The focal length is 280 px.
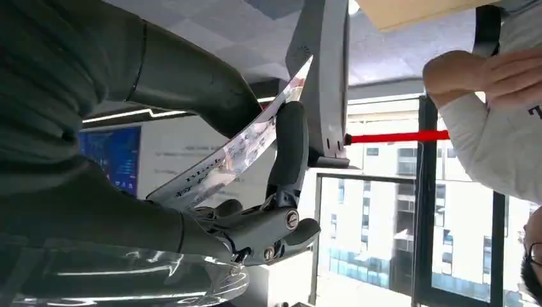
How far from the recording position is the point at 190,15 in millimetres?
1968

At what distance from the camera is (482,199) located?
2742 millimetres

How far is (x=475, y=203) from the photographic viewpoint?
9.089 feet

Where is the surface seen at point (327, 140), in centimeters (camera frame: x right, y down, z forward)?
(25.2, -6.8, 124.5)

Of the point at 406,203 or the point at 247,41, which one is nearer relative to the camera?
the point at 247,41

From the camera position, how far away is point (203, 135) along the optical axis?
395.0 cm

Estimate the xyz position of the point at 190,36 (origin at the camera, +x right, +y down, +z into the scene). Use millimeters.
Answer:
(-678, -990, 2293)

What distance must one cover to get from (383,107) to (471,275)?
2.065m

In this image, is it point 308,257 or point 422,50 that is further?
point 308,257

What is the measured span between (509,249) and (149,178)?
4.807 meters

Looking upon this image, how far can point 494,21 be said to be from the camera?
0.615m

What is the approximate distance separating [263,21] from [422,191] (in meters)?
2.385

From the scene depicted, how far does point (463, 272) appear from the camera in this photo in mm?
2760

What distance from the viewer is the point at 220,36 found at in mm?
2262

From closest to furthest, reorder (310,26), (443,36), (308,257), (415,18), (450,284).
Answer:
(415,18) < (310,26) < (443,36) < (450,284) < (308,257)

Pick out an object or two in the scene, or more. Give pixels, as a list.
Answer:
- thin printed plastic card (237, 154)

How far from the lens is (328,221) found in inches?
156.64

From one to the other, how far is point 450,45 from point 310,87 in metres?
1.656
